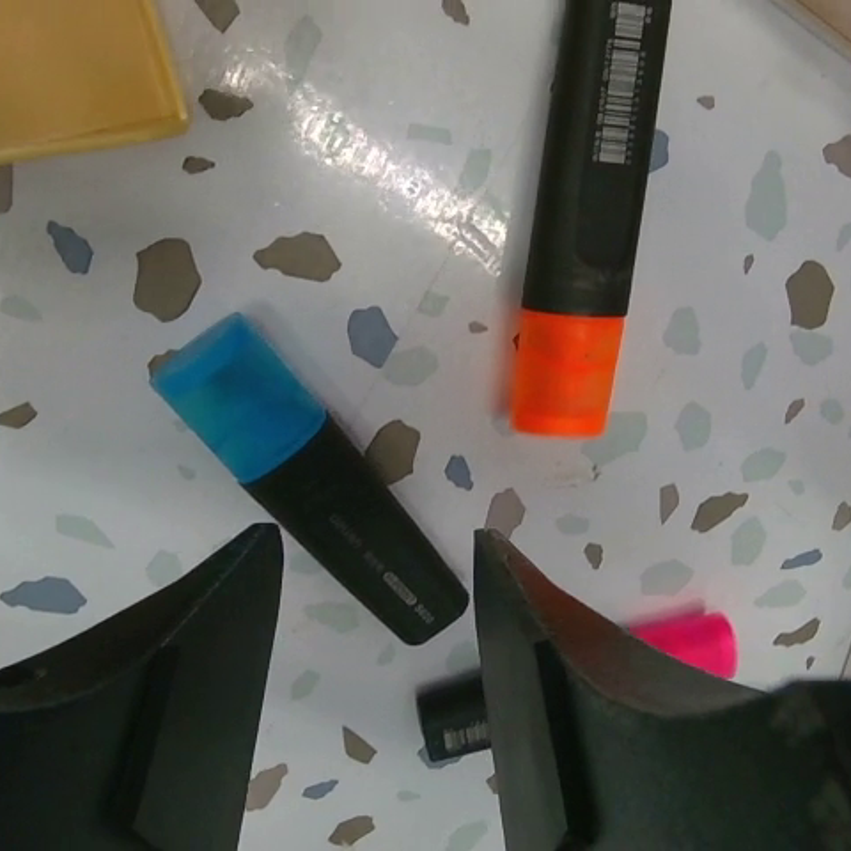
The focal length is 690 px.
The approach depth from the fingertips to the blue cap near x=231, y=389 is about 0.03 m.
The forward distance from the fingertips along the gripper's pointing direction to the orange-capped marker near x=612, y=45 is 0.08 m.
Relative to the end effector, the blue cap near x=231, y=389 falls on the left.
Measured from the camera, the pink highlighter near x=699, y=639 is 0.22 m away.
The left/right gap between the gripper fingers and the pink highlighter near x=699, y=639 measures 0.10 m to the right.
The left-right offset of the orange-capped marker near x=612, y=45 with respect to the end effector is 0.05 m to the right.
